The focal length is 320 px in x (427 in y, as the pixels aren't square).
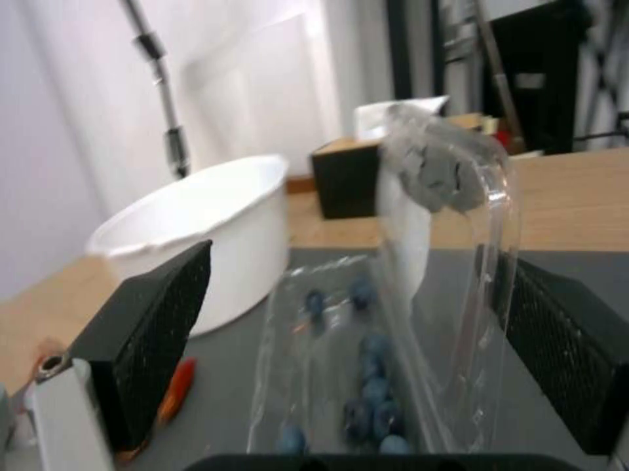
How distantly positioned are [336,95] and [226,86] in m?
0.267

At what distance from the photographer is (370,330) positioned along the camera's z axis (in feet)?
0.887

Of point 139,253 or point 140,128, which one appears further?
point 140,128

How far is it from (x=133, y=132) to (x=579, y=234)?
995mm

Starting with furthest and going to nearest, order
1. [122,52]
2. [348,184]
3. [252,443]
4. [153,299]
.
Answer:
1. [122,52]
2. [348,184]
3. [252,443]
4. [153,299]

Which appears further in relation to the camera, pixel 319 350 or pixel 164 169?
pixel 164 169

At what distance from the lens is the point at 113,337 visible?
0.074m

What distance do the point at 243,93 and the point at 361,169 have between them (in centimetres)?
37.0

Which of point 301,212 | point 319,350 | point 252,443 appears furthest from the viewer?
point 301,212

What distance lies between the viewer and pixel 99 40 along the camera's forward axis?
829 mm

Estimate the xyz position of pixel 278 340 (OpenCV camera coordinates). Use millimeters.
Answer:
(-35, 70, 294)

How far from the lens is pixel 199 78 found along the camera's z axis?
72.7 cm

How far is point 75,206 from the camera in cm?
99.8

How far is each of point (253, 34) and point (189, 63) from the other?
0.198 metres

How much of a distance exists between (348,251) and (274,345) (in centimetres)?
14.3

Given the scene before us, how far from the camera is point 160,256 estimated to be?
0.285 m

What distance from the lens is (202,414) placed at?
9.85 inches

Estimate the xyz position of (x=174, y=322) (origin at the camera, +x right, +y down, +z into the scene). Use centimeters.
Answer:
(-4.1, 1.8, 9.3)

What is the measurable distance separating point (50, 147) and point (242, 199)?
83.8 cm

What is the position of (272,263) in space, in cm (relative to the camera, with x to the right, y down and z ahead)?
(-4.9, 2.0, 35.5)

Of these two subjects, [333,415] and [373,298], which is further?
[373,298]

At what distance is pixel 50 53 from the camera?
0.927 metres

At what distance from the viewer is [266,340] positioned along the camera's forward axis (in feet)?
0.979
